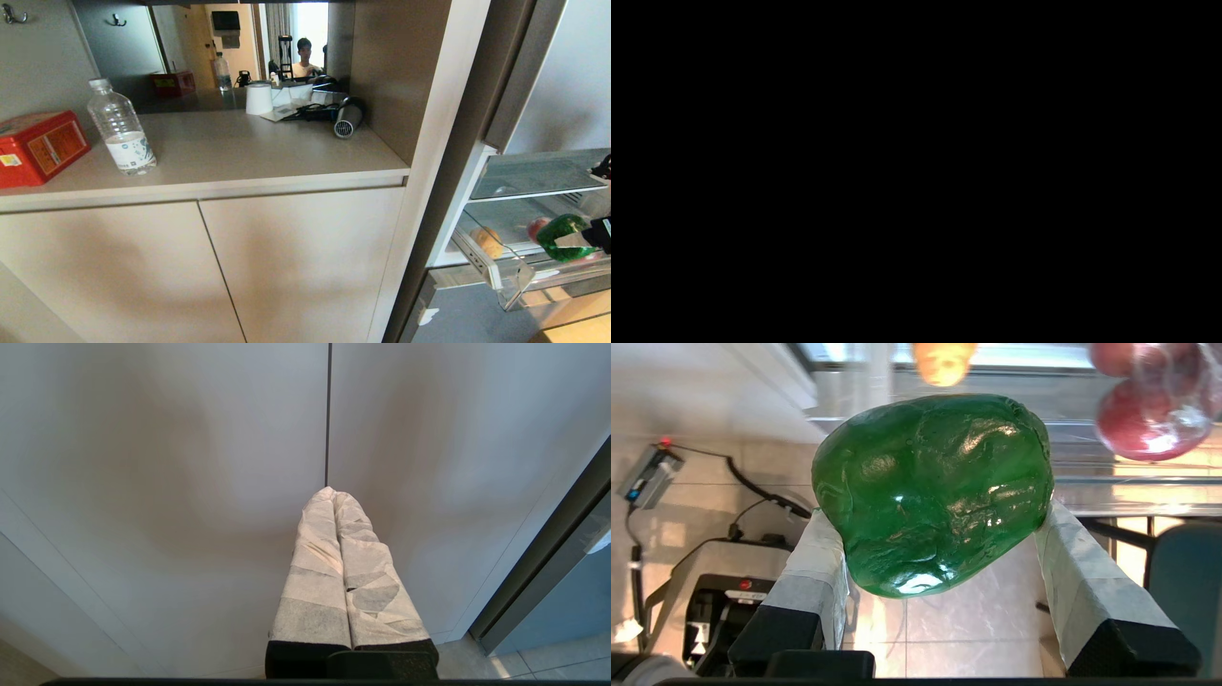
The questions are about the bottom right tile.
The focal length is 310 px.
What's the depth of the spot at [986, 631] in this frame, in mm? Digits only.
1195
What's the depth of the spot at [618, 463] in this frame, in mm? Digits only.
1091
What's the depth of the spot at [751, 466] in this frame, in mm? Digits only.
1135
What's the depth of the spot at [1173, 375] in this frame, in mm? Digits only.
283
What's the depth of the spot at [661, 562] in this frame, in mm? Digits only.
1140
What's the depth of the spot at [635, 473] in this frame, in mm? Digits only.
1064
